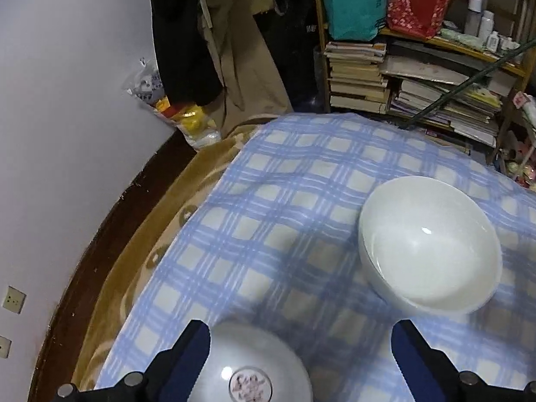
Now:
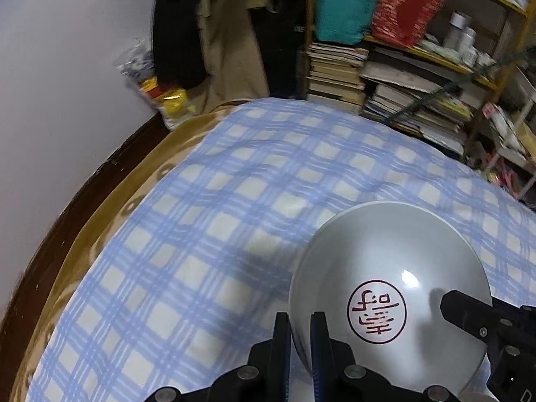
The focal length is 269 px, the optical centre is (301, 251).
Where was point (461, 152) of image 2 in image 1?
[494, 145]
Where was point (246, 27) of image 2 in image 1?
[254, 34]
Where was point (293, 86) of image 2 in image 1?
[314, 88]
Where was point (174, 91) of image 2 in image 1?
[190, 108]
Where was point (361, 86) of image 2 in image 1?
[385, 84]
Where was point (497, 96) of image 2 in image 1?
[525, 83]
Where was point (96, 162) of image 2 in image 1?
[120, 187]
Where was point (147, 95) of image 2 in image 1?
[162, 115]
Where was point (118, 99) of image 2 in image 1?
[133, 123]
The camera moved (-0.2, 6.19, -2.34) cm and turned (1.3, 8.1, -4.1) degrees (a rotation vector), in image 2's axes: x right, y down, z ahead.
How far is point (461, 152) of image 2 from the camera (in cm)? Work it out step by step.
Same point in image 1: (494, 145)
Lens distortion: too large to triangulate
Depth ≈ 85.1 cm
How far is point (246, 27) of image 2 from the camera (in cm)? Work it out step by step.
Same point in image 1: (254, 34)
Lens distortion: too large to triangulate
Depth ≈ 63.5 cm
